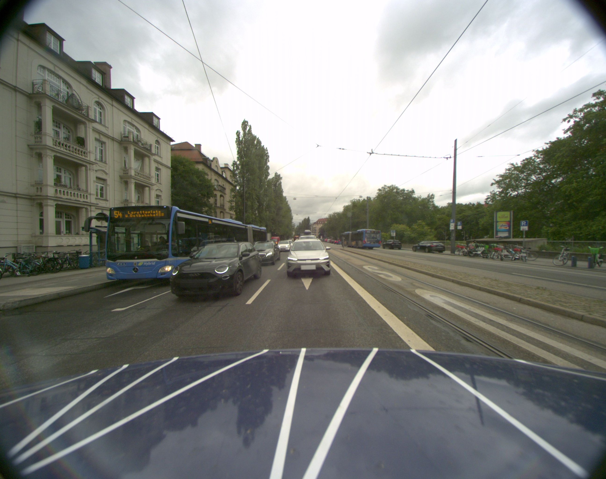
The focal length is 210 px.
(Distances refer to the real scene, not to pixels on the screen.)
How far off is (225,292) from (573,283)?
1185 cm

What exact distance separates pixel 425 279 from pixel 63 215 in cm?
2729

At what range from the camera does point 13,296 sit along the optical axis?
6.67 m

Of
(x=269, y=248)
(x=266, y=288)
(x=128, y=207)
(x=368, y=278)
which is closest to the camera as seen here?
(x=266, y=288)

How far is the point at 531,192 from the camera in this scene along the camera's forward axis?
37818 millimetres

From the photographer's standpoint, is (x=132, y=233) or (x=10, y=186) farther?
(x=10, y=186)

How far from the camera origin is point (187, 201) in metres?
33.3

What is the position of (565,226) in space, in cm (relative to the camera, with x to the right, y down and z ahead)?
(3820, -230, 3109)

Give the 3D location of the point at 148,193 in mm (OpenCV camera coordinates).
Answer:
(-20143, -6198, 27521)

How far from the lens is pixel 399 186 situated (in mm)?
66528

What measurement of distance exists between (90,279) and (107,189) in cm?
1788

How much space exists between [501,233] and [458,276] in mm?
19948

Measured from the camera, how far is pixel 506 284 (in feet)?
23.9

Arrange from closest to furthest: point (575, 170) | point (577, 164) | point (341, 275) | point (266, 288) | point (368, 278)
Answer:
point (266, 288)
point (368, 278)
point (341, 275)
point (575, 170)
point (577, 164)

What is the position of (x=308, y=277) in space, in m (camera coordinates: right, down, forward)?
(0.20, 1.50, 9.08)

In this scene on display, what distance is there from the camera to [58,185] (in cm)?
1653

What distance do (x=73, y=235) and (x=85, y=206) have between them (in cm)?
288

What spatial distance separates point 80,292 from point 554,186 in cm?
6053

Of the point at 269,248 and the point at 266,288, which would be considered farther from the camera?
the point at 269,248

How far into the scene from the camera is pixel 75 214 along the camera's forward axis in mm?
18841

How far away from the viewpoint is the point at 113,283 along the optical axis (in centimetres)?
737

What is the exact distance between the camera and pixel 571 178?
31.5 metres

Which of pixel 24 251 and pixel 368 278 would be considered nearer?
pixel 368 278
